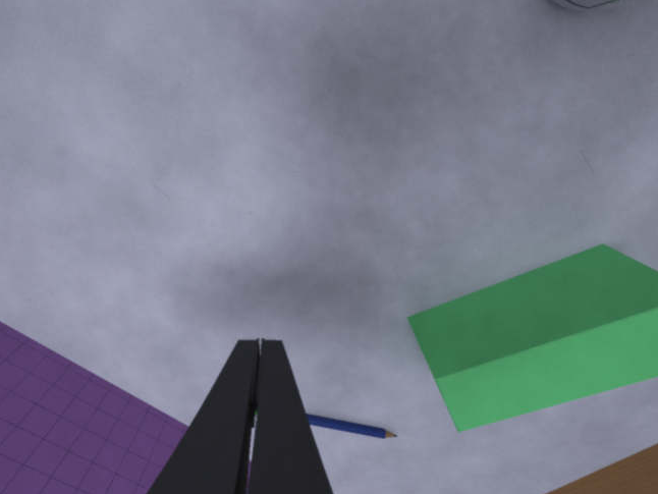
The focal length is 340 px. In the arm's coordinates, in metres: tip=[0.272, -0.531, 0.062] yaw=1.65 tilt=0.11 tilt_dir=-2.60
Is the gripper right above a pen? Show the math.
Pen: at (348, 427)
Spot straight below the gripper: (277, 259)
Error right in the picture ~ 0.059 m
Error up in the picture ~ -0.144 m
Picture right, in the arm's axes = (cos(yaw), sin(yaw)) = (cos(1.65), sin(1.65)) = (-0.079, 0.997)
Picture up, in the arm's axes = (-sin(yaw), cos(yaw)) = (-0.997, -0.079)
Move = error right * picture right + error up * picture up = 0.059 * (-0.079, 0.997) + (-0.144) * (-0.997, -0.079) = (0.139, 0.070) m
Goal = tip + move = (0.272, -0.531) + (0.139, 0.070) = (0.411, -0.461) m
Distance to move = sqrt(0.139**2 + 0.070**2) = 0.156 m
Lined up (within 0.02 m)? 0.156 >= 0.02, so no
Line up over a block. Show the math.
Block: at (544, 337)
Spot straight below the gripper: (277, 259)
Error right in the picture ~ 0.138 m
Error up in the picture ~ -0.012 m
Picture right, in the arm's axes = (cos(yaw), sin(yaw)) = (cos(1.65), sin(1.65)) = (-0.079, 0.997)
Picture up, in the arm's axes = (-sin(yaw), cos(yaw)) = (-0.997, -0.079)
Move = error right * picture right + error up * picture up = 0.138 * (-0.079, 0.997) + (-0.012) * (-0.997, -0.079) = (0.001, 0.139) m
Goal = tip + move = (0.272, -0.531) + (0.001, 0.139) = (0.273, -0.392) m
Distance to move = sqrt(0.001**2 + 0.139**2) = 0.139 m
Lined up already (within 0.02 m)? 0.139 >= 0.02, so no
